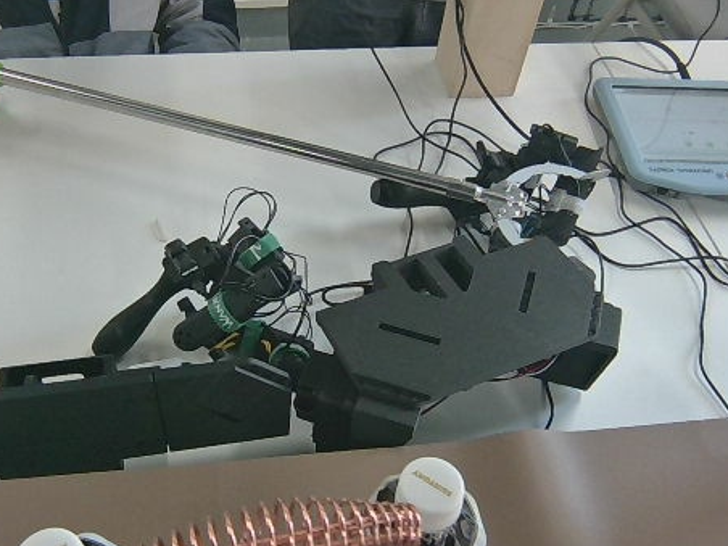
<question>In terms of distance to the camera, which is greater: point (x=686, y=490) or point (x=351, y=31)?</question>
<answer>Point (x=351, y=31)</answer>
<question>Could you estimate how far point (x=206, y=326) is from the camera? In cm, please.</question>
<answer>Approx. 66.2 centimeters</answer>
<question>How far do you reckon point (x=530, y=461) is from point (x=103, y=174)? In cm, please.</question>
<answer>Approx. 59.6 centimeters</answer>
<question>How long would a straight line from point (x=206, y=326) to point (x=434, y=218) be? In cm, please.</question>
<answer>Approx. 34.2 centimeters</answer>
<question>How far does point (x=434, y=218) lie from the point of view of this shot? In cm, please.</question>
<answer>Approx. 89.6 centimeters</answer>
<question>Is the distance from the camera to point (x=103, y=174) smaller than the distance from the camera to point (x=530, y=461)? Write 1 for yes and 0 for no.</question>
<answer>0</answer>
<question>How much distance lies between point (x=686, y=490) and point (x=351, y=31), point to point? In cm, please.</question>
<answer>Approx. 89.6 centimeters</answer>
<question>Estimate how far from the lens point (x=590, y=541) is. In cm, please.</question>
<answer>Approx. 54.7 centimeters</answer>
